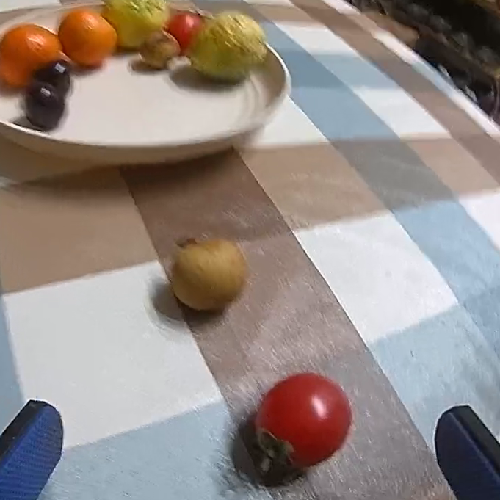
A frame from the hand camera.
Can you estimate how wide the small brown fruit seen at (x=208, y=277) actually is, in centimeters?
2.8 centimeters
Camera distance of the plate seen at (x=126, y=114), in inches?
9.3 inches
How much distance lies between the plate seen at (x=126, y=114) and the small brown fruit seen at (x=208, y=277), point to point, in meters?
0.132 meters
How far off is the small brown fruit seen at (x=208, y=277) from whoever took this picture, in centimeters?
15.8 centimeters
